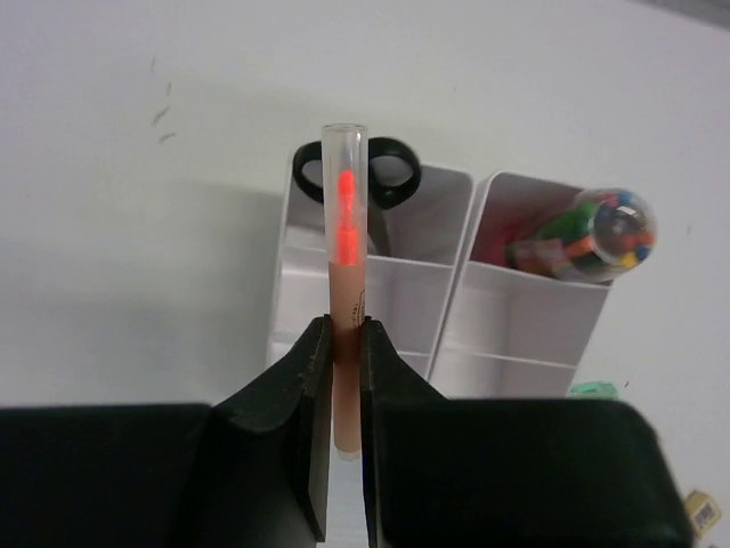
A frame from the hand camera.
Question: How far away does pixel (163, 80) sit from the point where this was shot? Give it in inches. Tell me briefly.
Answer: 13.1 in or so.

Question: Who's farther from the camera here, pixel (578, 285) or pixel (310, 64)? Tell me briefly.
Answer: Pixel (310, 64) sits farther back.

Question: Distance from camera to pixel (415, 30) minus distance to pixel (82, 272): what is it? Give it in inches. Tell me briefly.
Answer: Depth difference is 2.7 in.

Question: Range to pixel (204, 317)? Give it in inches. Tell me briefly.
Answer: Roughly 12.7 in.

Question: What depth does the camera see pixel (533, 309) at? Give it in inches. Tell me briefly.
Answer: I'd say 13.1 in.

